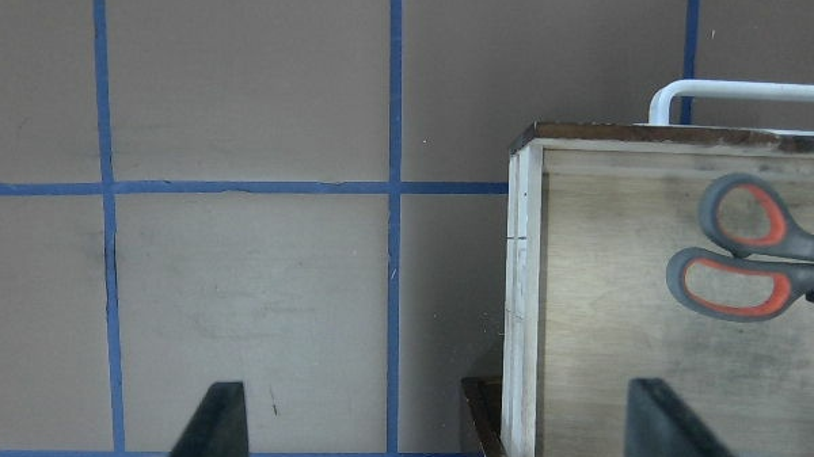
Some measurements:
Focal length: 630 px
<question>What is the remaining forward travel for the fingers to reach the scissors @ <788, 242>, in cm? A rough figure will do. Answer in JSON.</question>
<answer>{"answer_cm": 22}</answer>
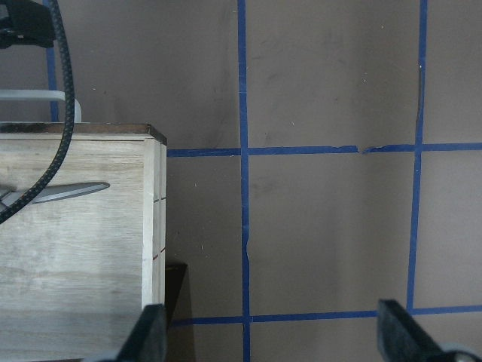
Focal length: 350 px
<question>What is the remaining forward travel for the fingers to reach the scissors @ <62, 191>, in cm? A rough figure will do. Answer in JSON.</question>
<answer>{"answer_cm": 19}</answer>
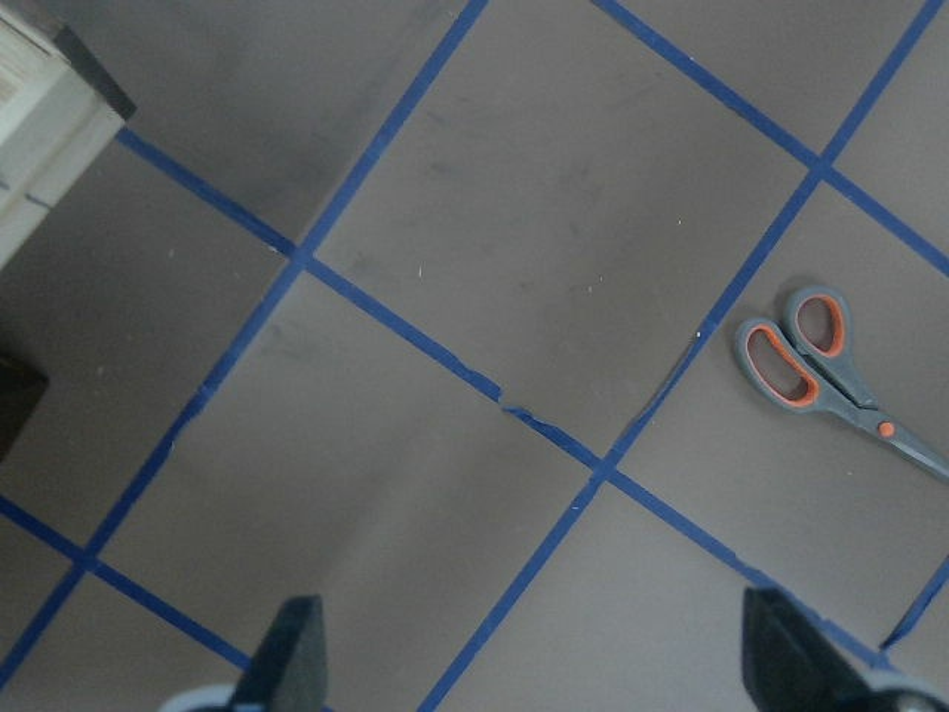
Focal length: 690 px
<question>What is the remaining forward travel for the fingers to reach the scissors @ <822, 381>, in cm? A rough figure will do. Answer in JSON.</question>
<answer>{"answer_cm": 29}</answer>
